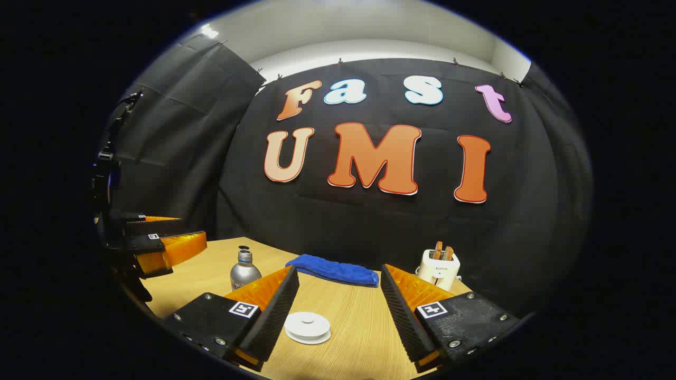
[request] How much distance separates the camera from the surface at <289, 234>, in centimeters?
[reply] 74.7 centimeters.
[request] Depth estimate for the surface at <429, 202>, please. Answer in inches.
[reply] 21.4 inches.
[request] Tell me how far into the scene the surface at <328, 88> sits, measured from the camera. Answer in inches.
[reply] 30.0 inches.
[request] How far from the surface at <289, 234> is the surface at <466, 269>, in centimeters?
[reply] 81.9 centimeters.
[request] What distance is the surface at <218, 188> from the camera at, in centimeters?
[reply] 91.2 centimeters.
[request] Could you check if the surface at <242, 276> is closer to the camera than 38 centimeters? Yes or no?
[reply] Yes.
